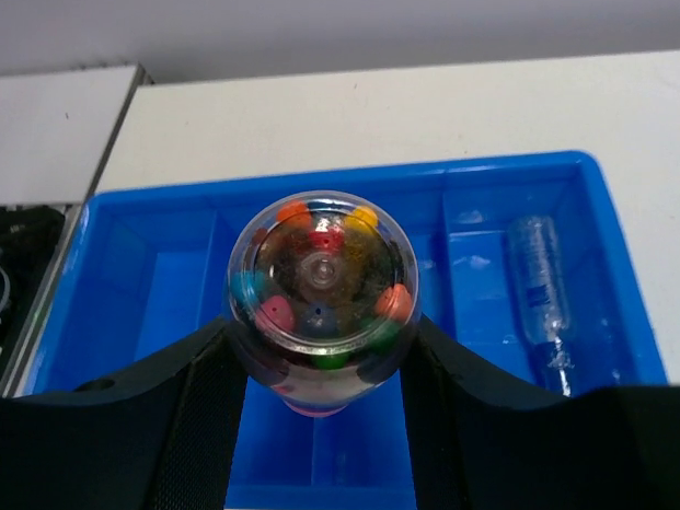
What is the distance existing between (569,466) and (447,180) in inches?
9.82

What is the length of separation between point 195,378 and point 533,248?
265 mm

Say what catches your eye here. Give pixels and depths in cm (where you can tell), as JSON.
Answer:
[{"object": "tray", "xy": [355, 172], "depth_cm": 28.2}, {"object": "pink tube", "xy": [321, 282], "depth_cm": 9.2}, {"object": "clear-blue pen", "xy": [538, 282]}]

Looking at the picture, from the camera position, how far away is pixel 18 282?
0.381 m

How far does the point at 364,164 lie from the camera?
15.44 inches

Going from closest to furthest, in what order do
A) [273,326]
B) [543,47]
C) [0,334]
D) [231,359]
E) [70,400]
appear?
[70,400]
[273,326]
[231,359]
[0,334]
[543,47]

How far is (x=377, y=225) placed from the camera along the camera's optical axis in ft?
0.325

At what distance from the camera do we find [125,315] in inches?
13.05

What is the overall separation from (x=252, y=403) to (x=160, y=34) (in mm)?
409

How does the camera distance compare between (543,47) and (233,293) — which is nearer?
(233,293)

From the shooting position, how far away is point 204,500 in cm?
9.4

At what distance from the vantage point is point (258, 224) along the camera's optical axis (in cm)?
9.8

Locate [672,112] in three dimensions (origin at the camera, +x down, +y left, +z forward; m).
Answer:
(-0.122, -0.283, 0.360)

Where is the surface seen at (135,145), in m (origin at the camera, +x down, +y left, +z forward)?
(-0.116, 0.216, 0.453)

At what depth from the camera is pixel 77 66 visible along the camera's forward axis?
0.524 meters

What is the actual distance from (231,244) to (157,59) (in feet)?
0.995

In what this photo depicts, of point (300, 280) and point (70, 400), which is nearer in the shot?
point (70, 400)

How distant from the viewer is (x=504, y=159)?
268 millimetres
